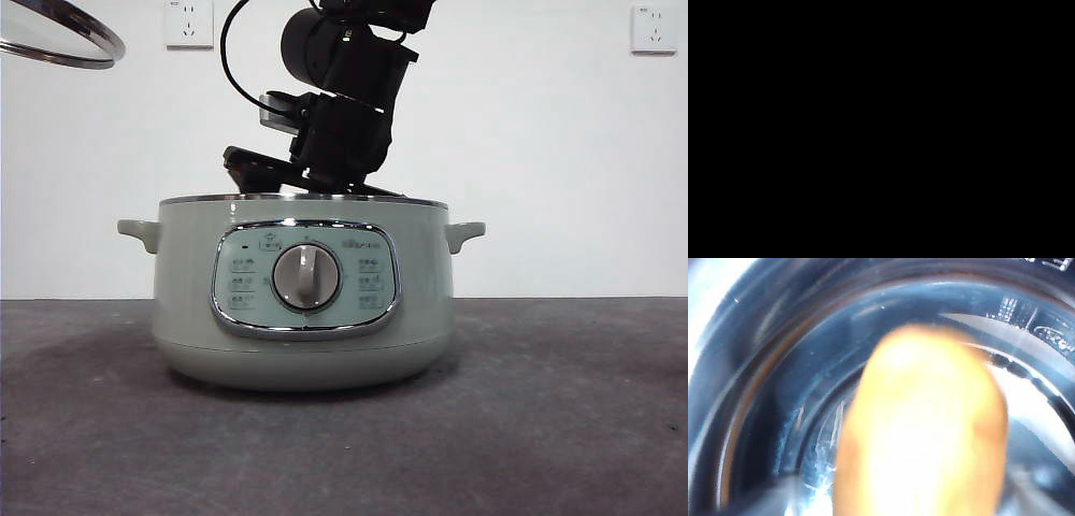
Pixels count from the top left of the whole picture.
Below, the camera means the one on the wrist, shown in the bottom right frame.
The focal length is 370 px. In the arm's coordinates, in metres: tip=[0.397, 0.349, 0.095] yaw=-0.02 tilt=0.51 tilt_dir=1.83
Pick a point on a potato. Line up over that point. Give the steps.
Potato: pixel (920, 484)
Spot straight below the gripper: (910, 479)
Gap right in the image ~ 0.010 m
Gap up in the image ~ 0.002 m
Image right, in the arm's axes = (cos(yaw), sin(yaw)) = (cos(-0.02), sin(-0.02)) = (1.000, -0.020)
Image up, in the arm's axes = (-sin(yaw), cos(yaw)) = (0.020, 1.000)
Move = gap right * image right + gap up * image up = 0.010 * (1.000, -0.020) + 0.002 * (0.020, 1.000) = (0.010, 0.002) m
Target = tip + move = (0.397, 0.349) + (0.010, 0.002) = (0.407, 0.351) m
Length of the move = sqrt(0.010**2 + 0.002**2) = 0.010 m
Lined up to begin with (within 0.02 m)? 0.010 < 0.02, so yes
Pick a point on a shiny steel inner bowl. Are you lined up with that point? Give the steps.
Shiny steel inner bowl: pixel (716, 376)
Spot straight below the gripper: (910, 479)
Gap right in the image ~ -0.069 m
Gap up in the image ~ 0.036 m
Image right, in the arm's axes = (cos(yaw), sin(yaw)) = (cos(-0.02), sin(-0.02)) = (1.000, -0.020)
Image up, in the arm's axes = (-sin(yaw), cos(yaw)) = (0.020, 1.000)
Move = gap right * image right + gap up * image up = -0.069 * (1.000, -0.020) + 0.036 * (0.020, 1.000) = (-0.068, 0.037) m
Target = tip + move = (0.397, 0.349) + (-0.068, 0.037) = (0.329, 0.386) m
Length of the move = sqrt((-0.068)**2 + 0.037**2) = 0.077 m
Lined up (within 0.02 m)? 0.077 >= 0.02, so no
